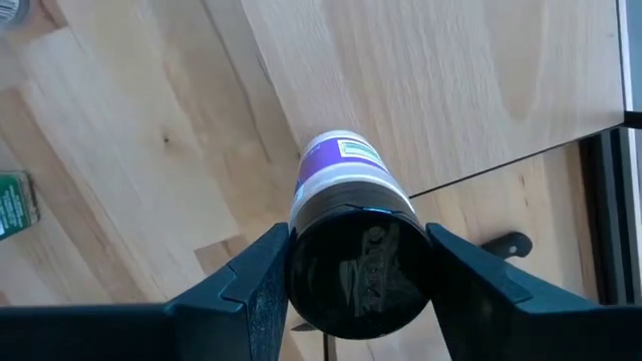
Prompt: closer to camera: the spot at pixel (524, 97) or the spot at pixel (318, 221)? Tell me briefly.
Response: It's the spot at pixel (318, 221).

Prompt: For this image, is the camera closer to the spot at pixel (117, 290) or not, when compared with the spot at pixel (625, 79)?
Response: no

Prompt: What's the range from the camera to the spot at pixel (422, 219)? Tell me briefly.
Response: The camera is 0.262 m from the spot at pixel (422, 219).

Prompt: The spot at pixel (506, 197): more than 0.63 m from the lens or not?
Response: no

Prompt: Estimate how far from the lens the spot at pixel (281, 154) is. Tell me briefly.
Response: About 0.244 m from the camera.

